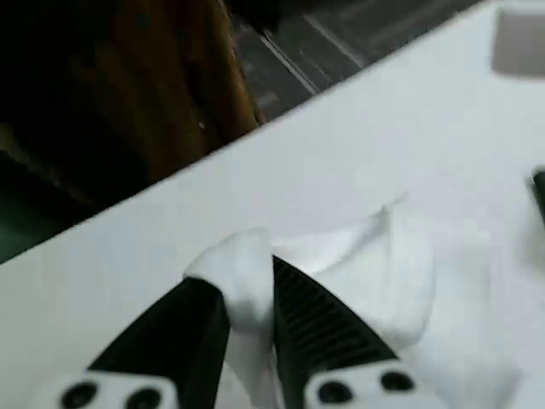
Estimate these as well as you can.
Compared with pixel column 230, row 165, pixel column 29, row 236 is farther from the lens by 715 mm.
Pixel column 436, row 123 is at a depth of 518 mm.
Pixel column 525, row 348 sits 351 mm from the camera.
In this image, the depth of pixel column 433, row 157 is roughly 490 mm.
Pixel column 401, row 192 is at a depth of 471 mm.
